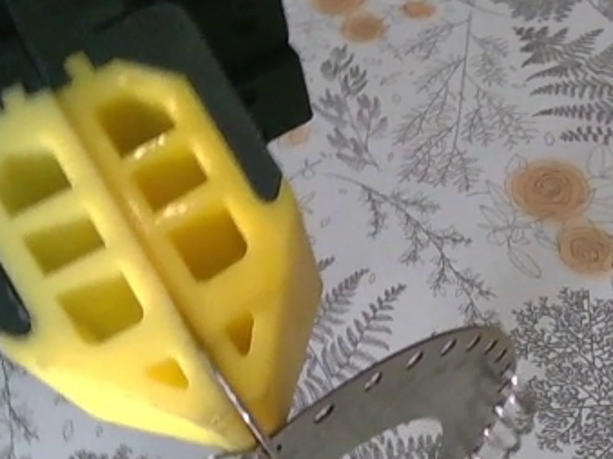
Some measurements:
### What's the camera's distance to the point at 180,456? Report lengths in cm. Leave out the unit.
28.5

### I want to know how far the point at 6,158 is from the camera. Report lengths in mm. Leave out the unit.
116

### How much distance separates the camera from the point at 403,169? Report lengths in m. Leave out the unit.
0.369

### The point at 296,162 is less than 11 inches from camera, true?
no

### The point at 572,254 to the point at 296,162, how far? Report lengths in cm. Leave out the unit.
15.2

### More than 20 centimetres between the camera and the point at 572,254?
yes

